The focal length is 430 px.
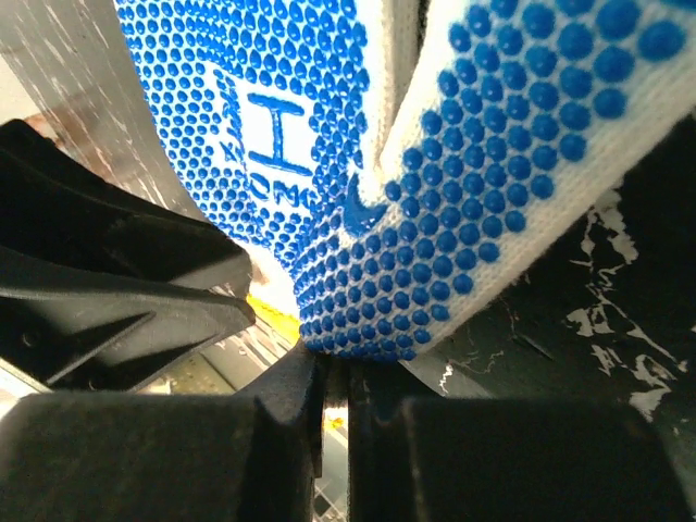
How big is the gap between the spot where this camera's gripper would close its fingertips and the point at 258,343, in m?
0.214

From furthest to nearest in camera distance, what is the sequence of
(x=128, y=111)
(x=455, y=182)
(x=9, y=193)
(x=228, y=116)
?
(x=128, y=111) > (x=9, y=193) > (x=228, y=116) > (x=455, y=182)

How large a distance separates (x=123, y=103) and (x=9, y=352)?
0.145 meters

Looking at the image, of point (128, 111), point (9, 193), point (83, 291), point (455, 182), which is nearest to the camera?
point (455, 182)

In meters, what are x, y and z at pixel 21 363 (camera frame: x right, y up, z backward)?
(-0.117, -0.035, -0.151)

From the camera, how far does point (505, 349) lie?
105mm

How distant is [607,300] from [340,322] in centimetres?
5.2

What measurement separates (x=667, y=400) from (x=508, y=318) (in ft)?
0.106

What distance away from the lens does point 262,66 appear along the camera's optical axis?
0.089 m

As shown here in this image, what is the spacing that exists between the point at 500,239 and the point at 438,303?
0.018m

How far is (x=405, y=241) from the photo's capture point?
0.077m

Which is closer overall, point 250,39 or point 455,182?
point 455,182

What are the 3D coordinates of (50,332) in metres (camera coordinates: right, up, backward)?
(-0.113, -0.025, -0.159)

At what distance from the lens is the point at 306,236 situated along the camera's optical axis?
0.106m

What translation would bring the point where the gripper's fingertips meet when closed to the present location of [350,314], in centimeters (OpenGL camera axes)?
(0.3, 0.9, 5.7)

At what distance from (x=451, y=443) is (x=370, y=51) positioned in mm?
58

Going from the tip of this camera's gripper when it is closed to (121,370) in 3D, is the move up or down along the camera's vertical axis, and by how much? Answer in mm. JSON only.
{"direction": "down", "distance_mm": 23}

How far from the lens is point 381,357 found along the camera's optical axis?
0.092 meters

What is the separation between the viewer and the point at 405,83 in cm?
6.7

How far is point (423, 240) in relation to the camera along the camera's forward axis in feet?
0.243

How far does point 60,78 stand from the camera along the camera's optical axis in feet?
1.043

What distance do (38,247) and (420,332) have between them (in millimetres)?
170

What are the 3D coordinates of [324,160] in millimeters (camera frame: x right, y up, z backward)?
(-5, 22, -90)

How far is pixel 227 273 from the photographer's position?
7.62 inches

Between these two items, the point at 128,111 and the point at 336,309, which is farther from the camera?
the point at 128,111

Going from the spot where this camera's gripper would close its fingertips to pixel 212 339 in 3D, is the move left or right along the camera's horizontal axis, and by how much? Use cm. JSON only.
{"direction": "left", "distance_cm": 5.0}
